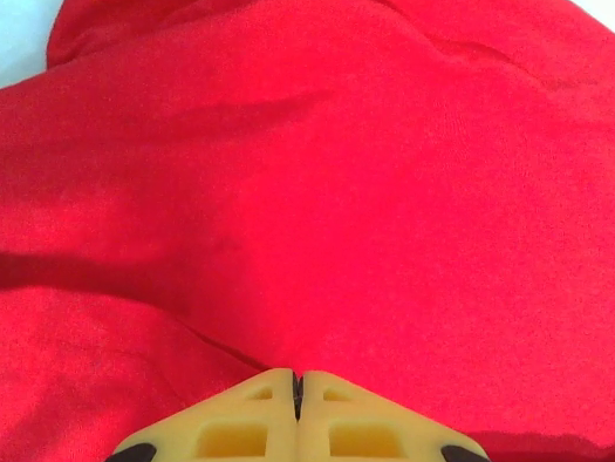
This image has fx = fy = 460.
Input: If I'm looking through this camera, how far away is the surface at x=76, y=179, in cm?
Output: 13.7 centimeters
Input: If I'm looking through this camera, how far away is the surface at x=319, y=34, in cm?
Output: 16.6 centimeters
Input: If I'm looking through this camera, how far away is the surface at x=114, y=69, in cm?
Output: 14.0 centimeters
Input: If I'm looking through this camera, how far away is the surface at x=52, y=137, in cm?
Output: 13.6 centimeters
